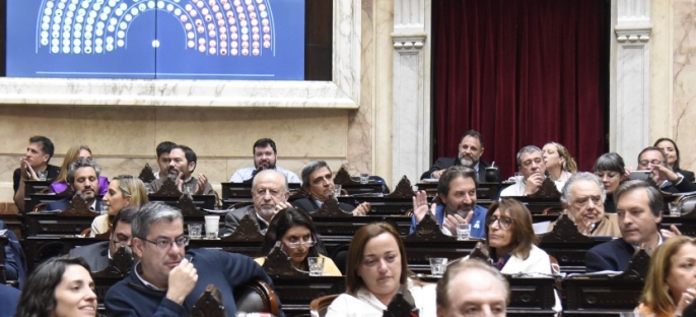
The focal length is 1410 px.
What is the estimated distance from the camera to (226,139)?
12065 millimetres

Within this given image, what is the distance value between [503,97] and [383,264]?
759cm

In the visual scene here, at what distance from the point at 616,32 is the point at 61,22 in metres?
4.59

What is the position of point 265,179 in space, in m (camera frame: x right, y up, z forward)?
(-0.47, -0.12, 8.03)

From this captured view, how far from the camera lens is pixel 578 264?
6.72 meters

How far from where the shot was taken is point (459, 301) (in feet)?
12.4

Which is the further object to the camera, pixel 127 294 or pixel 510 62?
pixel 510 62

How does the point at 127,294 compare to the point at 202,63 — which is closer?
the point at 127,294

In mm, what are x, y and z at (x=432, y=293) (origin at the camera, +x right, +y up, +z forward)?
(318, -507, 5346)

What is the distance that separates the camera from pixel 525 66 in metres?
12.6

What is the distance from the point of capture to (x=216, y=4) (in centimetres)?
1197

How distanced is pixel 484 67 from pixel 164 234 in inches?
304

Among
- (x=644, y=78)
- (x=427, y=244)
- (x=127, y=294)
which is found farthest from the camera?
(x=644, y=78)

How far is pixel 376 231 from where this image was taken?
5.23m

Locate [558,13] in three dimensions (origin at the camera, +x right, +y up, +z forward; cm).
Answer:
(182, 125, 1250)

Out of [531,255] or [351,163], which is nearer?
[531,255]

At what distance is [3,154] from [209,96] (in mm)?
1826

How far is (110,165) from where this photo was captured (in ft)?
39.2

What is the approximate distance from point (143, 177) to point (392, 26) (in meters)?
2.70

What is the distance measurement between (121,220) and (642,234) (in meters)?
2.31

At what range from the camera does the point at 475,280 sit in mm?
3790

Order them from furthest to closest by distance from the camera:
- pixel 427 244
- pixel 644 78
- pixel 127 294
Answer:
pixel 644 78 > pixel 427 244 > pixel 127 294

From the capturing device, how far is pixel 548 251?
6.74 meters
